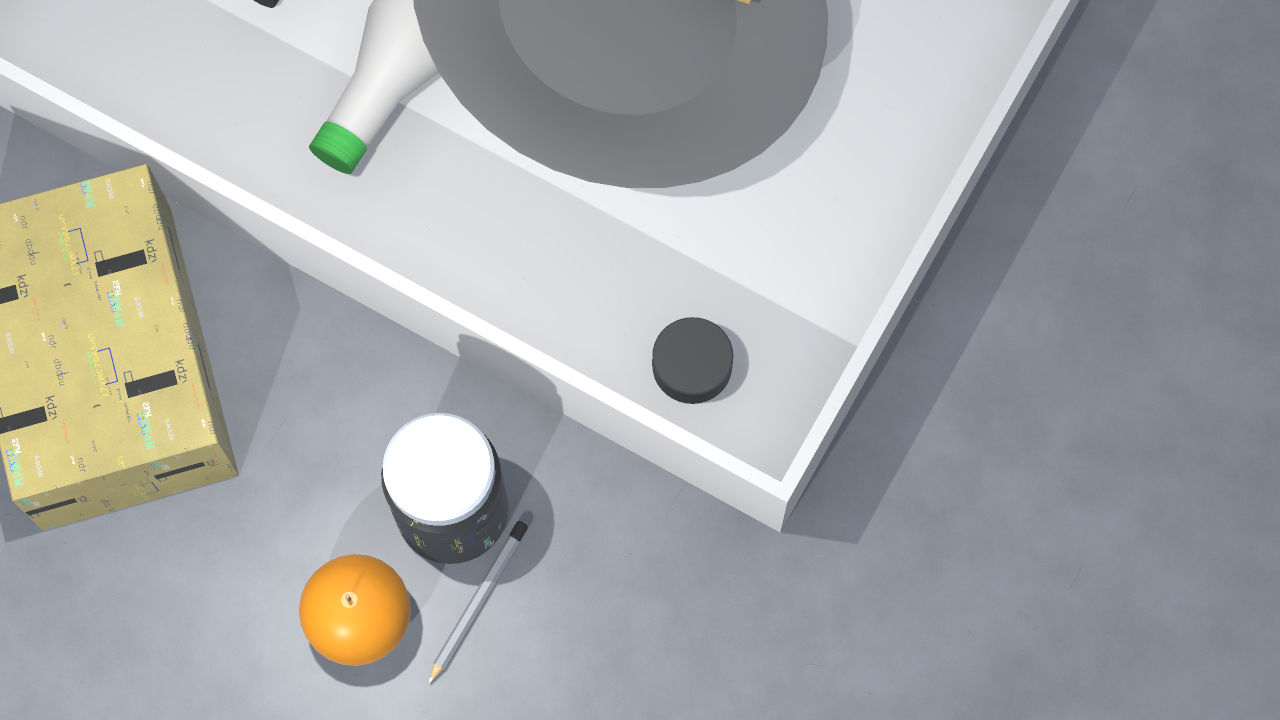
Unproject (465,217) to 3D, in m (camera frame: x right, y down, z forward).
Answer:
(-0.106, -0.086, 1.501)

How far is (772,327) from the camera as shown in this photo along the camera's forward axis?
58.26 inches

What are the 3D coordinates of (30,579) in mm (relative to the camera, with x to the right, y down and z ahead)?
(-354, 128, 1440)

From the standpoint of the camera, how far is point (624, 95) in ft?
4.824

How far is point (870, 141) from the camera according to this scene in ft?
4.968

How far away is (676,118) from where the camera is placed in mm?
1470

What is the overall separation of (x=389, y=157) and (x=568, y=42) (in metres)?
0.134

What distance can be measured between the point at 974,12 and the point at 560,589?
44.4 cm

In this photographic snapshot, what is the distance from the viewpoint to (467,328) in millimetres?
1405

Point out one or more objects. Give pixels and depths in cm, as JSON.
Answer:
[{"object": "cylinder", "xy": [692, 360], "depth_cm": 145.2}, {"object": "jar", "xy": [445, 488], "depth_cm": 134.6}]

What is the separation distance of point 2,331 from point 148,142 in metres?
0.138

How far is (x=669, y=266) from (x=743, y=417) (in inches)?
4.09

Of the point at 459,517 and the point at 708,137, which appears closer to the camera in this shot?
the point at 459,517

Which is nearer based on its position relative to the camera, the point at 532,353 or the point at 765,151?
the point at 532,353

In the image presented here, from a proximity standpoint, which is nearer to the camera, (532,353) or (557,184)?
(532,353)

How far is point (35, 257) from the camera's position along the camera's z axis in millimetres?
1416

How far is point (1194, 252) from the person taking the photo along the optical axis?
1.496 metres

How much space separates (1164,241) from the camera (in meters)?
1.498
